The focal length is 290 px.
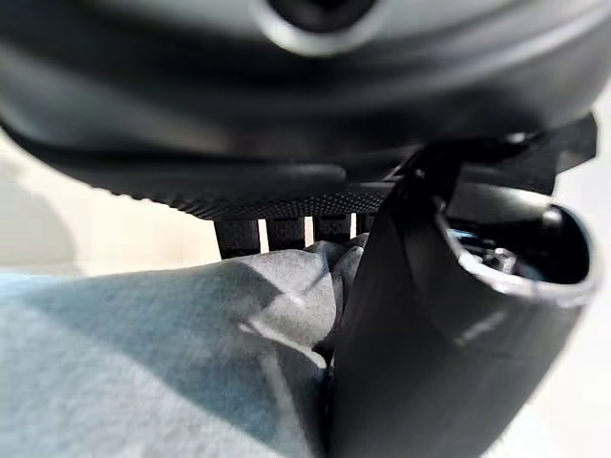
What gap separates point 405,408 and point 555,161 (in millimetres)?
59

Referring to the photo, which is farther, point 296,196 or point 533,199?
point 296,196

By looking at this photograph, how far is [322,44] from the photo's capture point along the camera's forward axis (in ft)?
0.14

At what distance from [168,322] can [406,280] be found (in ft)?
0.20

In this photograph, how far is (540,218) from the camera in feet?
0.19

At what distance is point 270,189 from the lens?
0.239ft

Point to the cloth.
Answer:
[192,354]

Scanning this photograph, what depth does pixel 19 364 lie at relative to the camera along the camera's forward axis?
0.189ft

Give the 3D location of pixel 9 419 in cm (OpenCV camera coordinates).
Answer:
(-5.6, 3.2, 5.0)

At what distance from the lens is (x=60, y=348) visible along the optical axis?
0.203 feet

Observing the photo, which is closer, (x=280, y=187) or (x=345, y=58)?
(x=345, y=58)

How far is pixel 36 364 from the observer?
2.30 inches

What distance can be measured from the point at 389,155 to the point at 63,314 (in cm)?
8.4

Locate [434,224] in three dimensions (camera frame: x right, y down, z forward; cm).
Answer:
(2.2, -0.3, 5.4)

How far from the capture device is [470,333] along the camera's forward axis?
0.162ft

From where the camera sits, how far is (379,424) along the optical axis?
0.07m

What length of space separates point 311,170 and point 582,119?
0.05m

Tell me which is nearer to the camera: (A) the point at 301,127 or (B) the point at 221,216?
(A) the point at 301,127
